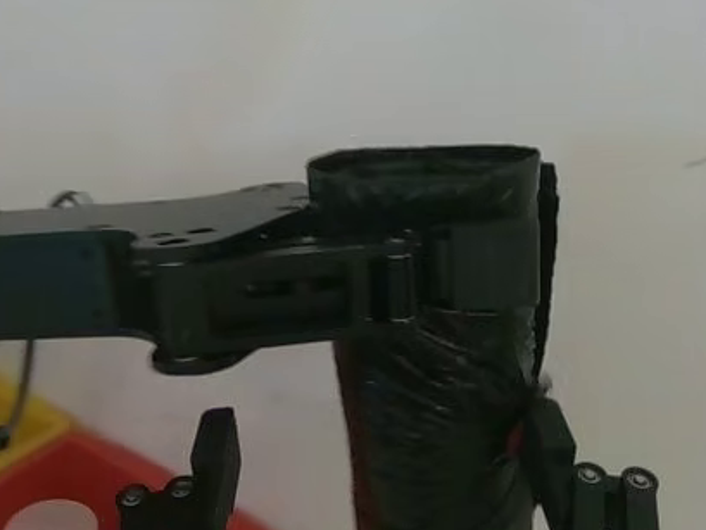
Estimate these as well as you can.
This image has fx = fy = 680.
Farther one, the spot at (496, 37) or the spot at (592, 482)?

the spot at (496, 37)

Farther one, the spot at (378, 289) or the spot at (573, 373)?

the spot at (573, 373)

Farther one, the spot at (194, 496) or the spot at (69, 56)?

the spot at (69, 56)

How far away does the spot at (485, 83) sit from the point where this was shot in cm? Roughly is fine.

approx. 29 centimetres

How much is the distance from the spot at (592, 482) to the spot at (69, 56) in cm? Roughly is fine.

approx. 38 centimetres

